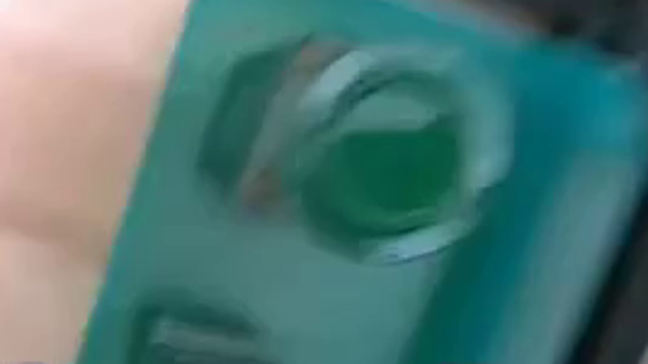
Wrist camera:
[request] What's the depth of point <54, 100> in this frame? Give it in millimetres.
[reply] 242 millimetres
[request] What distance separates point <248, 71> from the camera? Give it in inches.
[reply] 8.0 inches
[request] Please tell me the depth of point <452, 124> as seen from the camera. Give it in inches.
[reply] 6.5 inches
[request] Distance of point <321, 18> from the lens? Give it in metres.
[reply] 0.199 metres
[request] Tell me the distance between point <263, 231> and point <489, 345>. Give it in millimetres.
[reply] 80 millimetres
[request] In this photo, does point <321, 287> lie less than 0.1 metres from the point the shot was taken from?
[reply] No
